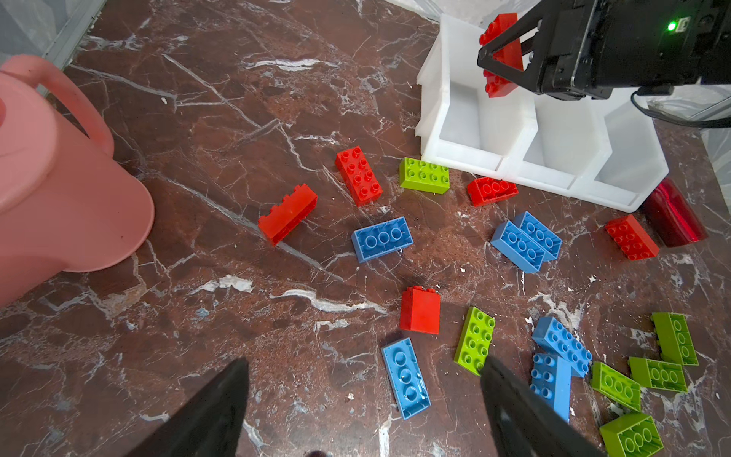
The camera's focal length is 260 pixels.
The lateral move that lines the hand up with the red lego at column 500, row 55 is 5.5 inches right.
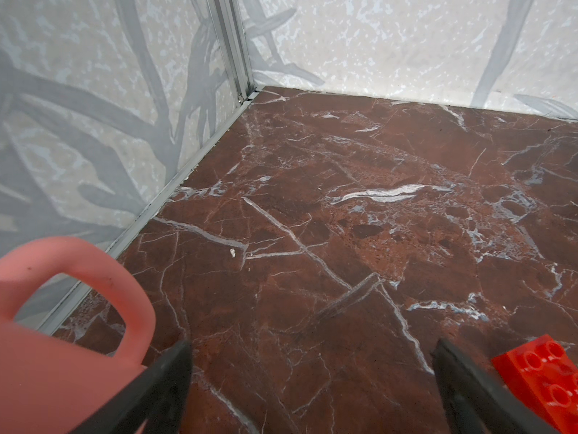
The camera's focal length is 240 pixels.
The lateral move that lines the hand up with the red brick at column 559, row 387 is 5.4 inches right.
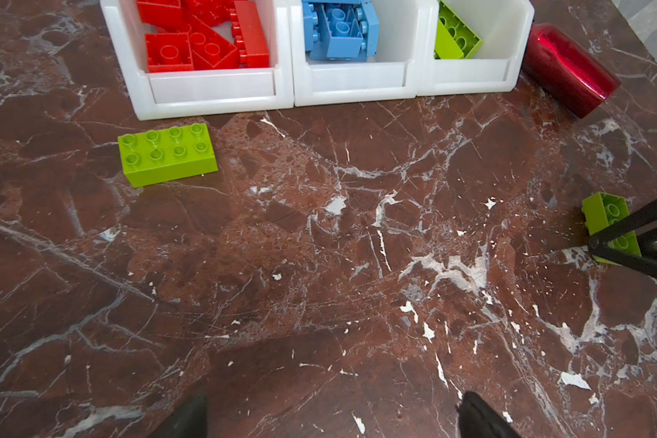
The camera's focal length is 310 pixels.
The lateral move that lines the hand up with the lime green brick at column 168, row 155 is 4.8 inches left.
